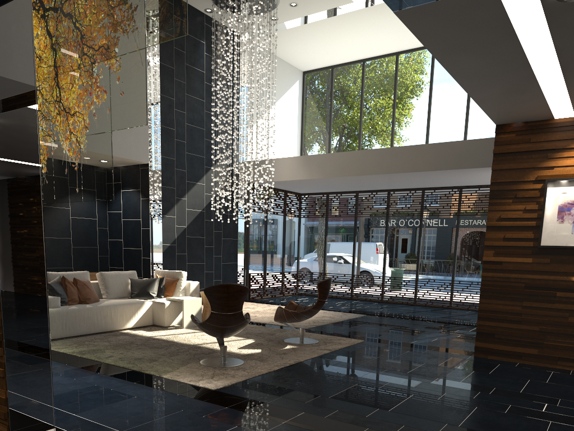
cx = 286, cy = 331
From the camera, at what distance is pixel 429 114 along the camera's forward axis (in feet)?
36.7

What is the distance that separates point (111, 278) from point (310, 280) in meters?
6.75

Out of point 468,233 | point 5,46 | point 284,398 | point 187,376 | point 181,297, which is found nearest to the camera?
point 5,46

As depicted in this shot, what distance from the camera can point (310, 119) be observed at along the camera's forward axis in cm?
1293

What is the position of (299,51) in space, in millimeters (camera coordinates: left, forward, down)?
(-288, 11569, -6690)

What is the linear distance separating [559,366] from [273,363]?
11.0 ft

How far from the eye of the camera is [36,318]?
3239 millimetres

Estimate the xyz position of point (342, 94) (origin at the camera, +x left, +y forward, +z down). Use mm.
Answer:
(-1423, 12330, -6044)

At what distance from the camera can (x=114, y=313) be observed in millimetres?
7039

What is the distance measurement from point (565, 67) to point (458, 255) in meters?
7.52

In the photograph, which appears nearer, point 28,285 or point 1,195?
point 1,195

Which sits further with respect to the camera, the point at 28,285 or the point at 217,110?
the point at 217,110

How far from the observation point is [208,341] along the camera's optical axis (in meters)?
6.62

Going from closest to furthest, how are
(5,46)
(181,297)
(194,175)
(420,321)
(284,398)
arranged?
(5,46) < (284,398) < (181,297) < (420,321) < (194,175)

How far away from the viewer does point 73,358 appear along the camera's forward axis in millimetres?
5440

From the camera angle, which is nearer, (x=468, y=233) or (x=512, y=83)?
(x=512, y=83)

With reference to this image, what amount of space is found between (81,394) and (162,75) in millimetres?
7324

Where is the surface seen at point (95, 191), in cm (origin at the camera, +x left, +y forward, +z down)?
(171, 431, -125)

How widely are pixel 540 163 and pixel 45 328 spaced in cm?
538

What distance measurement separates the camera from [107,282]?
759 cm

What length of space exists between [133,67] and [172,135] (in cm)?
598

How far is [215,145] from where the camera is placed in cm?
1049

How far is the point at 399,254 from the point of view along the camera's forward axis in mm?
12005
